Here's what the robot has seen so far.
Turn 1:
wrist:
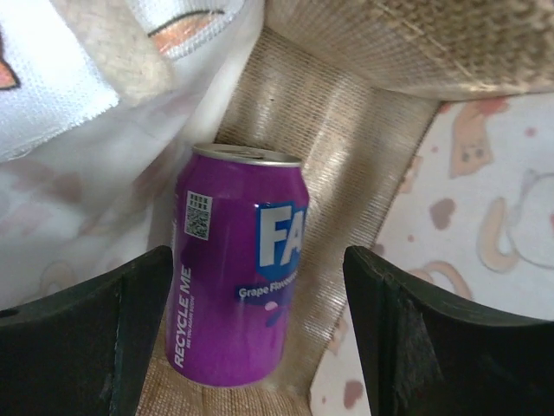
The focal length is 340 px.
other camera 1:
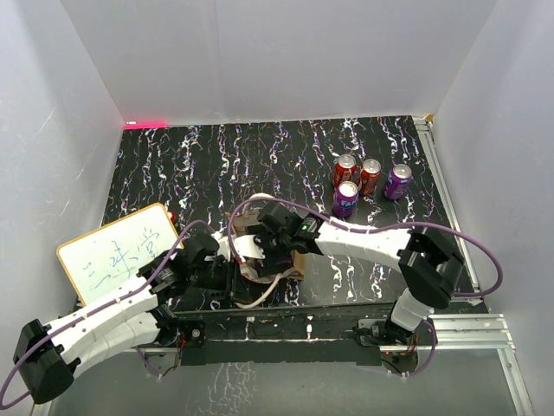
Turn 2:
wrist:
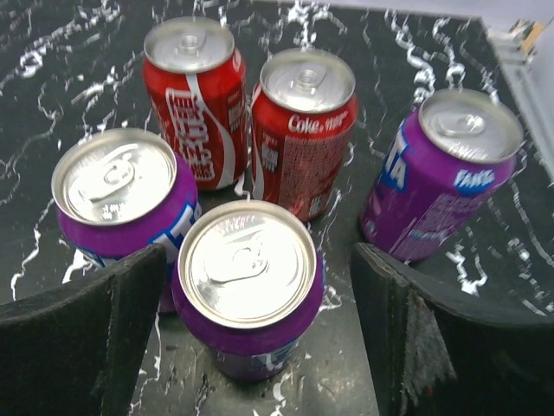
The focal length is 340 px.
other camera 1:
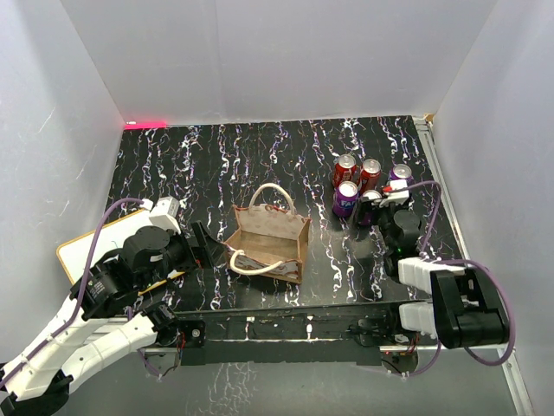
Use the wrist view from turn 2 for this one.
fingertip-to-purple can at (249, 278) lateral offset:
left by 3 millimetres
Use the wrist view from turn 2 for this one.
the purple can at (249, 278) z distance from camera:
128 millimetres
